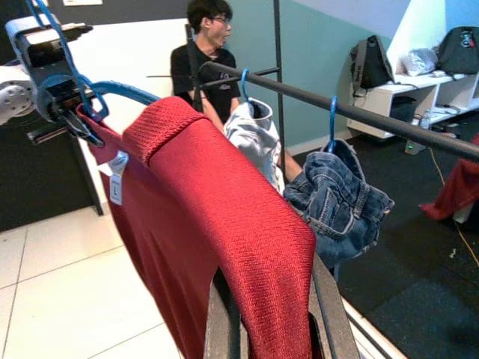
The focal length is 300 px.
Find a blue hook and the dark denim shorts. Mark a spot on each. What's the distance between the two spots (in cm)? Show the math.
Blue hook: pixel (333, 110), depth ≈ 41.0 cm
Dark denim shorts: pixel (343, 209), depth ≈ 42.0 cm
Gap in the image plane ≈ 13.6 cm
Depth gap = 42.0 - 41.0 = 1.0 cm
Distance = sqrt(gap in the image plane^2 + depth gap^2) = sqrt(13.6^2 + 1.0^2) = 13.6 cm
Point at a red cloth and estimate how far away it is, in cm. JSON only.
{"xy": [200, 211], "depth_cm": 8.9}
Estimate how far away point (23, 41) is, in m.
0.323
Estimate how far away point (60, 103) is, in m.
0.350
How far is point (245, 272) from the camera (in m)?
0.069
